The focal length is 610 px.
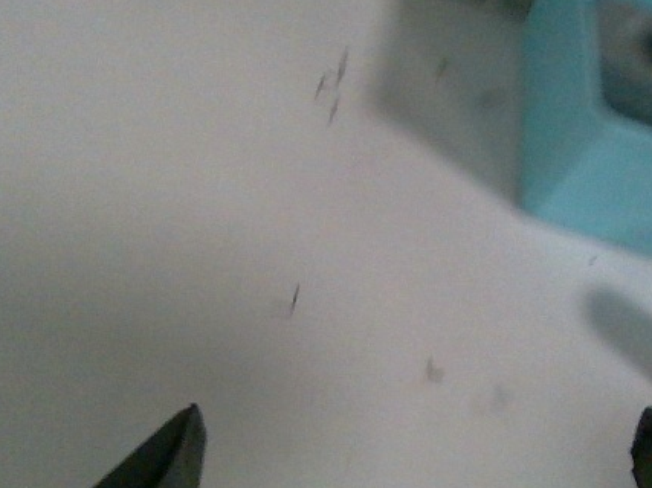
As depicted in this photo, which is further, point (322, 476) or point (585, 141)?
point (585, 141)

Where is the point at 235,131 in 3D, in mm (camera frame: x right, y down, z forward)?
(-58, -72, 405)

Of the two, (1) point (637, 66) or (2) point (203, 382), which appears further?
(1) point (637, 66)

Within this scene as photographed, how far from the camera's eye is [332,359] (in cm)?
33.5

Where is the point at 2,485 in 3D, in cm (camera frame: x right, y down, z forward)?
(-14.2, 10.6, 26.4)

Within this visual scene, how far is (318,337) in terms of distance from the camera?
1.116ft

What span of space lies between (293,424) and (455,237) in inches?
6.69

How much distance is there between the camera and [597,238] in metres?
0.43

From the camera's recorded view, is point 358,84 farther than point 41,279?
Yes

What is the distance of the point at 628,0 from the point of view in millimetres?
435

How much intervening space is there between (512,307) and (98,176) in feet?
0.87

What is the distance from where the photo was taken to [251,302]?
0.34 m

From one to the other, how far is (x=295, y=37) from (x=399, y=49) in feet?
0.27

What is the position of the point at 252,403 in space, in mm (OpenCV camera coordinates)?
(-38, 82, 310)

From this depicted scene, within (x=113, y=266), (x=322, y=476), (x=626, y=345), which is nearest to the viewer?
(x=322, y=476)

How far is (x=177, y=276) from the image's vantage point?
1.118ft

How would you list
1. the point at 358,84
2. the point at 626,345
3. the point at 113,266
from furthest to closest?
the point at 358,84
the point at 626,345
the point at 113,266

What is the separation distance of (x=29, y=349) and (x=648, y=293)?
0.39 meters

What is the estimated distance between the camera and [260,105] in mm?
422

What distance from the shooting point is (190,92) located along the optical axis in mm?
414

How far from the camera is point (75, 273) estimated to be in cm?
32.8

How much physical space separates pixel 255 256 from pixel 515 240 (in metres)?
0.18

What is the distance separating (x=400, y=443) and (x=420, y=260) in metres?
0.12
